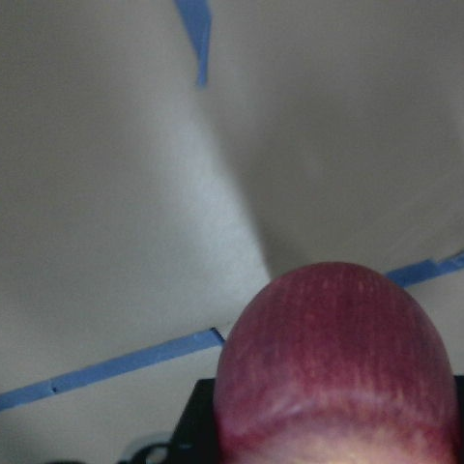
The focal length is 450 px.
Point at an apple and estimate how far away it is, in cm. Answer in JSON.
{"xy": [335, 374], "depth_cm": 12.1}
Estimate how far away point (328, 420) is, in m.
0.117
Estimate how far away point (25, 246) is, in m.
0.184
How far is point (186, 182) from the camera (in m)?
0.171
